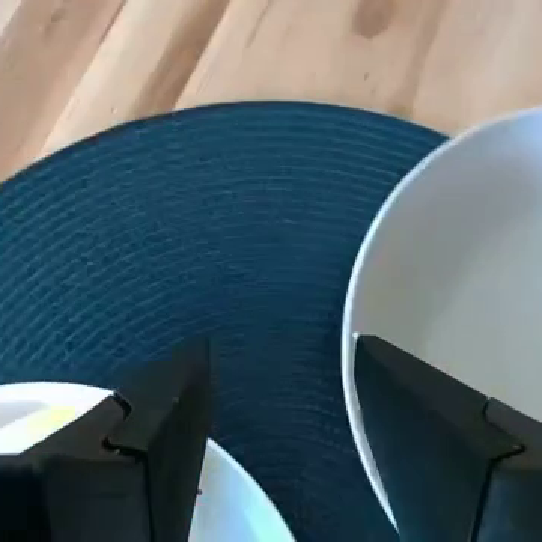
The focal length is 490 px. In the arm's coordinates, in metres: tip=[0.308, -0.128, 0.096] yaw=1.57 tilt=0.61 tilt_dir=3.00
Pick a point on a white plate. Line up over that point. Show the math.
White plate: at (539, 265)
Going straight down, the gripper lands at: (249, 379)
Gap right in the picture ≈ 0.129 m
Gap up in the picture ≈ 0.049 m
Picture right, in the arm's axes = (cos(yaw), sin(yaw)) = (cos(1.57), sin(1.57)) = (0.001, 1.000)
Picture up, in the arm's axes = (-sin(yaw), cos(yaw)) = (-1.000, 0.001)
Move = gap right × picture right + gap up × picture up = 0.129 × (0.001, 1.000) + 0.049 × (-1.000, 0.001) = (-0.049, 0.129) m
New position = tip + move = (0.308, -0.128) + (-0.049, 0.129) = (0.259, 0.001) m
Distance to move = √((-0.049)² + 0.129²) = 0.138 m
Lined up already (within 0.02 m)? 0.138 ≥ 0.02, so no
